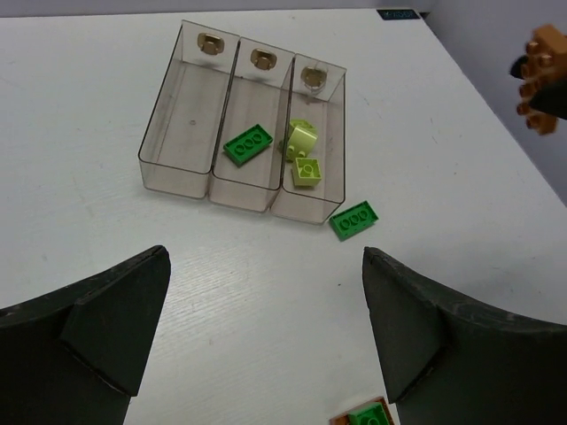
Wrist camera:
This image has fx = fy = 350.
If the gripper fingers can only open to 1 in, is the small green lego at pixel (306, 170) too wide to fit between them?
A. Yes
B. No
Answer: A
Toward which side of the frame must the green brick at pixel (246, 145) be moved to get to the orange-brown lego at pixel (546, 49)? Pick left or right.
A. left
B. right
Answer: B
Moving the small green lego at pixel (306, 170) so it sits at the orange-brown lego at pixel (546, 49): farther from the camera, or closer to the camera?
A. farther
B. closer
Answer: B
